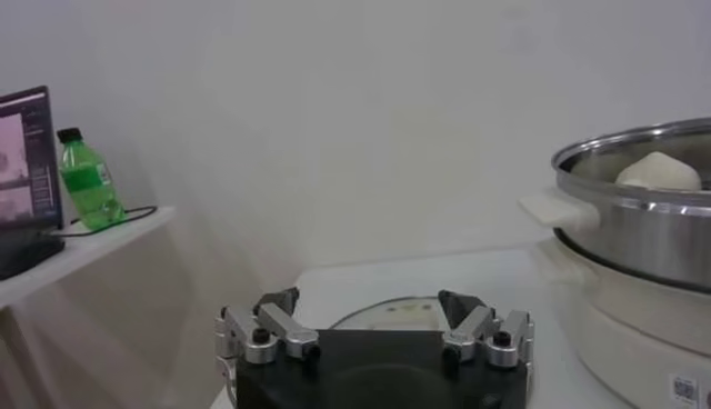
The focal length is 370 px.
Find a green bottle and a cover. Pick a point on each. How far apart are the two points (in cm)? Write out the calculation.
Green bottle: at (90, 178), depth ≈ 58.1 cm
Cover: at (383, 315), depth ≈ 54.3 cm
Offset in the image plane ≈ 51.1 cm
Depth offset = 58.1 - 54.3 = 3.8 cm
Total distance = √(offset in the image plane² + depth offset²) = √(51.1² + 3.8²) = 51.2 cm
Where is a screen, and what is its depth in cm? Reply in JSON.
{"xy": [22, 145], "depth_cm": 65.7}
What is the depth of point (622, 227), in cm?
28.9
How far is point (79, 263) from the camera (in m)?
0.493
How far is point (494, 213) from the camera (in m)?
0.677
